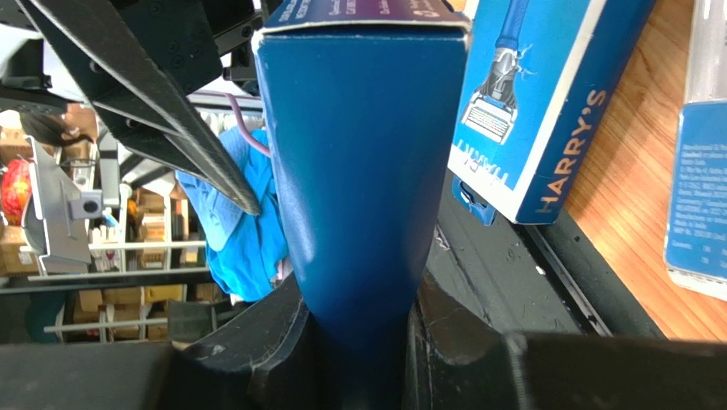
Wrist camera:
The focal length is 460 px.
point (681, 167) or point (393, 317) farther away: point (681, 167)
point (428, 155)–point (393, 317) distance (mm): 38
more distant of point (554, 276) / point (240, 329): point (554, 276)
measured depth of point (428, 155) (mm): 73
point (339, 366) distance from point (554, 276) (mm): 223
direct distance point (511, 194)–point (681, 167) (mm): 88
